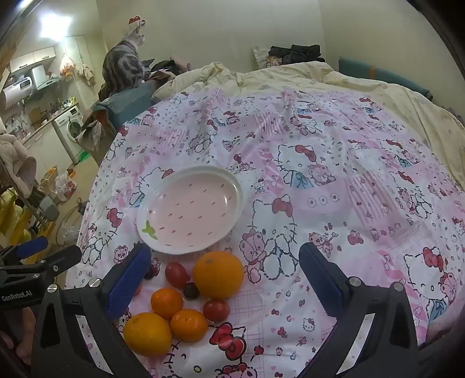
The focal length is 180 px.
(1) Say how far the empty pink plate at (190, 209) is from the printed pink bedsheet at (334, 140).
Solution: I'd say 37.3 centimetres.
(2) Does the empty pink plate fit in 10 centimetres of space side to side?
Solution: No.
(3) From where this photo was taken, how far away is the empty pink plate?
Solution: Its depth is about 32.7 centimetres.
